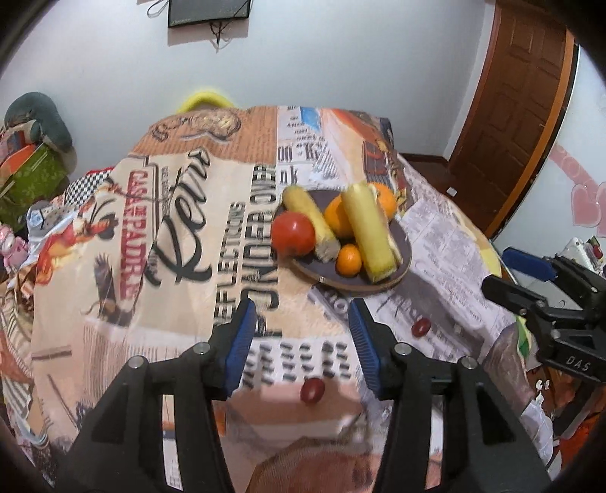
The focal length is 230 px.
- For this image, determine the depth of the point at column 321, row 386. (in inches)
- I'd estimate 6.8 in.
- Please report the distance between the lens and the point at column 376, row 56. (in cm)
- Maybe 105.3 cm.
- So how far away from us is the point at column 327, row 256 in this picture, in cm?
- Approximately 27.4 cm.
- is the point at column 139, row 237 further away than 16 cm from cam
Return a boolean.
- True
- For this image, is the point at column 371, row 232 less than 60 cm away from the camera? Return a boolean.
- True
